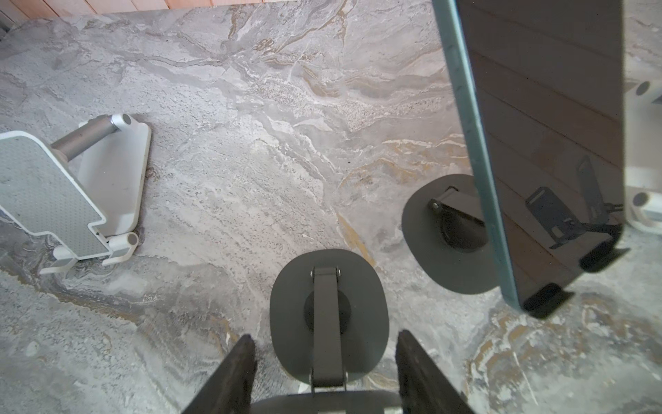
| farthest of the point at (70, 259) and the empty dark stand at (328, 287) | point at (70, 259) |
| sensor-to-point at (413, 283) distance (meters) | 0.17 |
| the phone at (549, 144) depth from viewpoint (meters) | 0.09 |
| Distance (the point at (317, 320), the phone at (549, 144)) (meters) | 0.13 |
